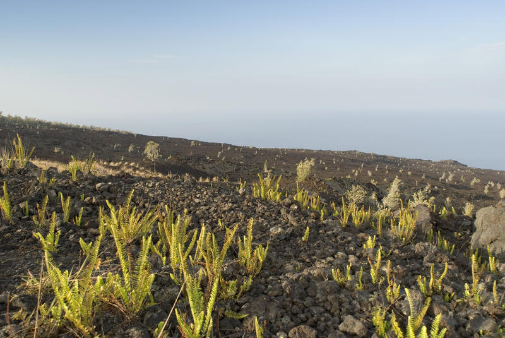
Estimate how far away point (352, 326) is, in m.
2.170
